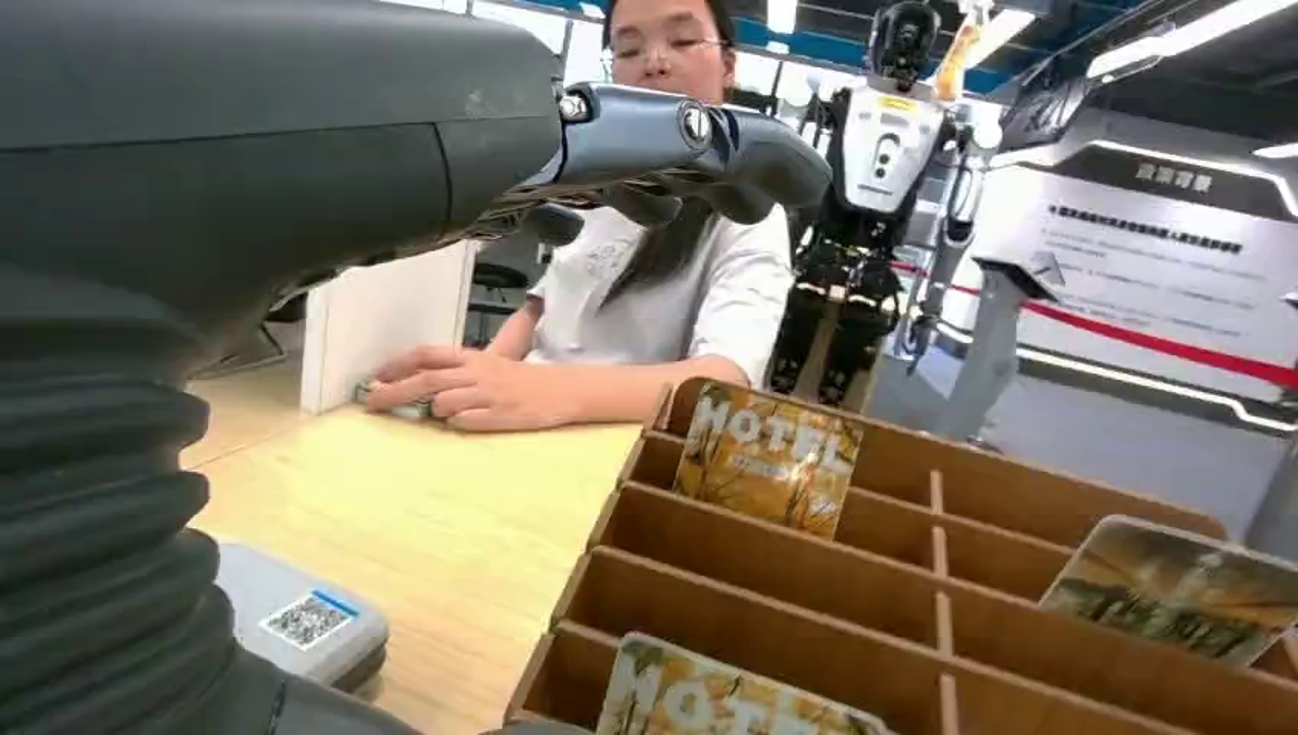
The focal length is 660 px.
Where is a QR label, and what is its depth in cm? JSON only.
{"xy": [302, 625], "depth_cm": 23.0}
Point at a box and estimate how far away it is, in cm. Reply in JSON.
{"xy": [951, 611], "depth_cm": 18.9}
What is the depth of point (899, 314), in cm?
198.1
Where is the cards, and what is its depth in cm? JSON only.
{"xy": [767, 455], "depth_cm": 21.3}
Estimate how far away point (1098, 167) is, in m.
4.648
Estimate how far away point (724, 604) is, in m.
0.179
